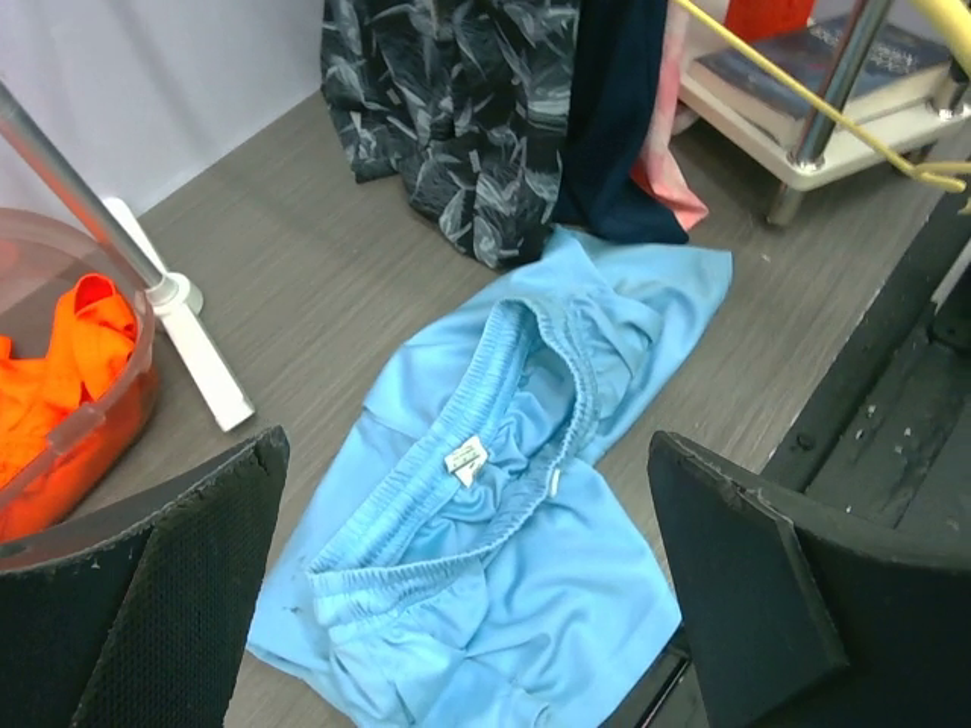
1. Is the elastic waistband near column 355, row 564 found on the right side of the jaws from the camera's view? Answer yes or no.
no
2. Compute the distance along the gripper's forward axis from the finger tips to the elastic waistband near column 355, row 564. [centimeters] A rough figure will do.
7 cm
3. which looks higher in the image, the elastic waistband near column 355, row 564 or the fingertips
the fingertips
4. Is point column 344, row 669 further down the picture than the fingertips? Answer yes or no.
yes
